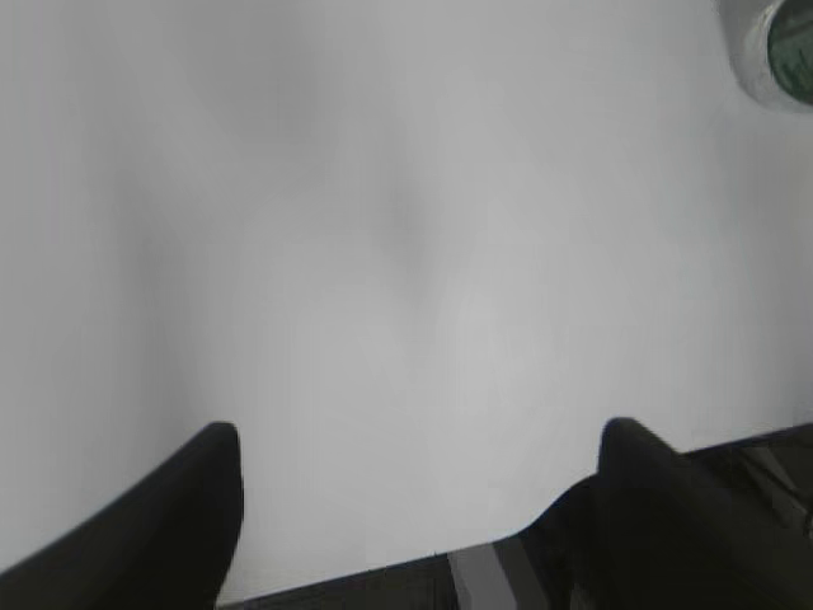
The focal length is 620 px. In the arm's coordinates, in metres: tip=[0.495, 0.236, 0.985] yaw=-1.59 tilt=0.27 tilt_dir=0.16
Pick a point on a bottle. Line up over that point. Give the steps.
Bottle: pixel (775, 52)
Where the gripper would land: (433, 306)
Offset right in the picture ≈ 0.161 m
Offset up in the picture ≈ 0.128 m
Picture right, in the arm's axes = (cos(yaw), sin(yaw)) = (cos(-1.59), sin(-1.59)) = (-0.019, -1.000)
Picture up, in the arm's axes = (-sin(yaw), cos(yaw)) = (1.000, -0.019)
Move = offset right × picture right + offset up × picture up = 0.161 × (-0.019, -1.000) + 0.128 × (1.000, -0.019) = (0.125, -0.163) m
New position = tip + move = (0.495, 0.236) + (0.125, -0.163) = (0.620, 0.073) m
Distance to move = √(0.125² + (-0.163)²) = 0.205 m
Lined up before moving (within 0.02 m)? 0.205 ≥ 0.02, so no
